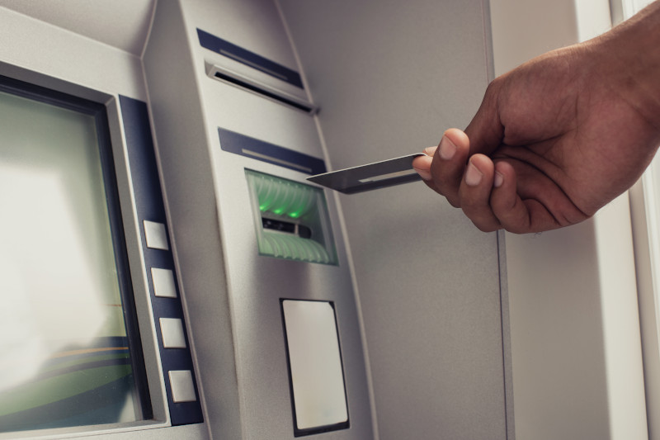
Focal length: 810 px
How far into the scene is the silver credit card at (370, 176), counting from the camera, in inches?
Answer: 21.5in.
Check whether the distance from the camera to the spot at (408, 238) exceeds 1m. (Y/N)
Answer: N.
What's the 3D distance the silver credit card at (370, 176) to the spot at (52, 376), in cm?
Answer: 24.1cm.
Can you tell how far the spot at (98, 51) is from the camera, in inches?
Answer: 23.1in.
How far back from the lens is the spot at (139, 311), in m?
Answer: 0.551m.
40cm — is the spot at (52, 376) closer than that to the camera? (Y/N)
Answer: N.
